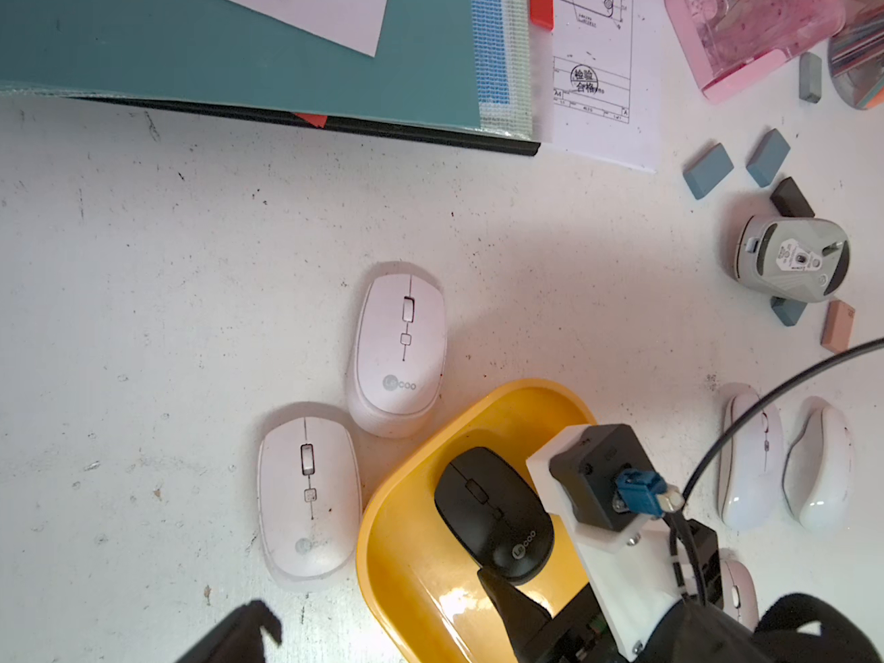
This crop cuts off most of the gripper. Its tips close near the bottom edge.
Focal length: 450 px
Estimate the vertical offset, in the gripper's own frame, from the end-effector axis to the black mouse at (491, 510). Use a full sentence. For the arm to point straight at the black mouse at (491, 510), its up/down shift in the gripper's frame is 4.1 in down.
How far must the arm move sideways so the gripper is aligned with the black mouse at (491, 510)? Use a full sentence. The off-center distance of the black mouse at (491, 510) from the gripper centerline is 0.6 in to the right.
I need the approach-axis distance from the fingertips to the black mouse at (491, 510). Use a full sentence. The approach depth from the fingertips to the black mouse at (491, 510) is about 5.9 in.
